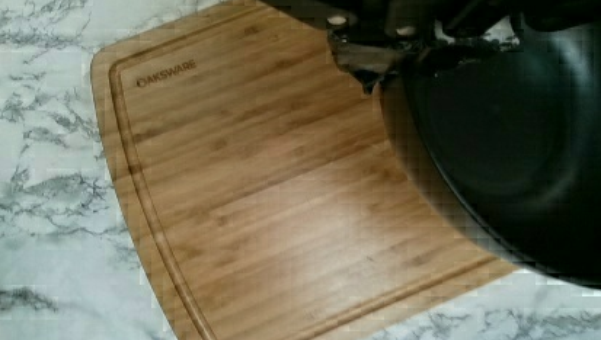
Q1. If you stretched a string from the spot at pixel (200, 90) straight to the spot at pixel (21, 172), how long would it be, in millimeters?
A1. Close to 166 mm.

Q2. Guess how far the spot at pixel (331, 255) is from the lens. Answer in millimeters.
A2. Depth: 355 mm.

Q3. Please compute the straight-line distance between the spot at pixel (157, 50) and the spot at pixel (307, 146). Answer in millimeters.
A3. Around 147 mm.

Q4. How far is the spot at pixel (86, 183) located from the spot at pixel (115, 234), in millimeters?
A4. roughly 49 mm

